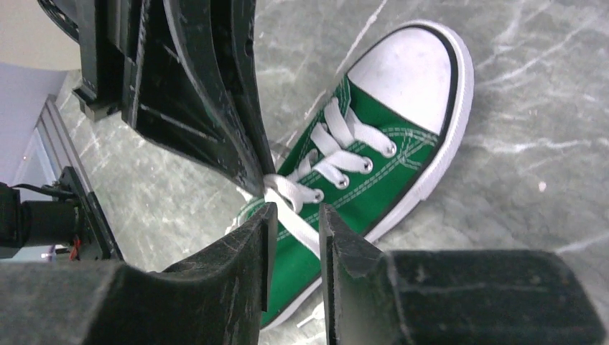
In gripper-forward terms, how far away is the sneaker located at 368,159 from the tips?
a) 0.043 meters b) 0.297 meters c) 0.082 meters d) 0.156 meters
a) 0.043 meters
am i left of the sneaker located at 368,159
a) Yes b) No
a) Yes
